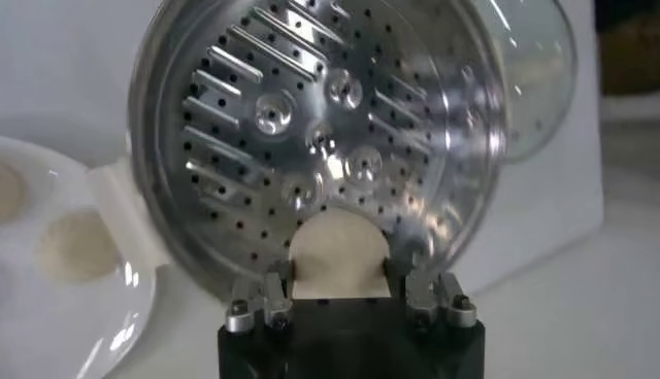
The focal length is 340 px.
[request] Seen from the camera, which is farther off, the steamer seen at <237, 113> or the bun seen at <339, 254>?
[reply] The steamer.
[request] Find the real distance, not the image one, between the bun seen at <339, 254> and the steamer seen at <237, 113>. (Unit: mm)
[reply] 153 millimeters.
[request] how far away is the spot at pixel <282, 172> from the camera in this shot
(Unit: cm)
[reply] 31.4 centimeters.
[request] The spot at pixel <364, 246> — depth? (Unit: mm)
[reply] 236 millimeters.
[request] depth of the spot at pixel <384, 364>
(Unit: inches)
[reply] 5.0 inches.
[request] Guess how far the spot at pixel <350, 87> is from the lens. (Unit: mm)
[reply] 321 millimeters.
